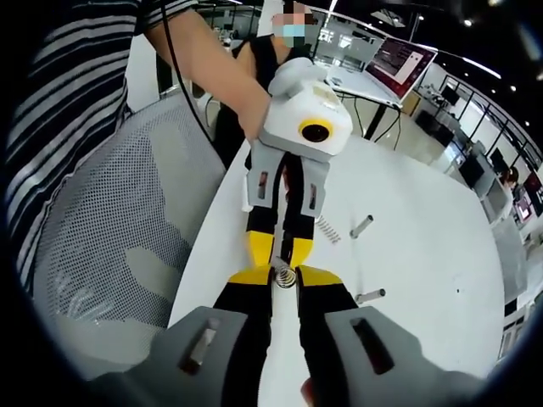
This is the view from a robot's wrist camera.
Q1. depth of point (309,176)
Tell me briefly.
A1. In this image, the depth of point (309,176) is roughly 0.18 metres.

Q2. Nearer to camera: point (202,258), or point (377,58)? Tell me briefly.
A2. Checking point (202,258) against point (377,58), the one with less depth is point (202,258).

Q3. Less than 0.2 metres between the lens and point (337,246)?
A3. no

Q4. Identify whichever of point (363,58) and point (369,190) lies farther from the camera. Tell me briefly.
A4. In this photo, of point (363,58) and point (369,190), the more distant one is point (363,58).

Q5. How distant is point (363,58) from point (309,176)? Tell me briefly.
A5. Between point (309,176) and point (363,58), the distance is 5.07 metres.

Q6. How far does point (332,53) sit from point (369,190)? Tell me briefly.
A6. In the real scene, point (369,190) and point (332,53) are separated by 5.02 metres, point to point.

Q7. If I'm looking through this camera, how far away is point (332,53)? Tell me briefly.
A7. Measured from the camera, point (332,53) is 3.51 metres away.

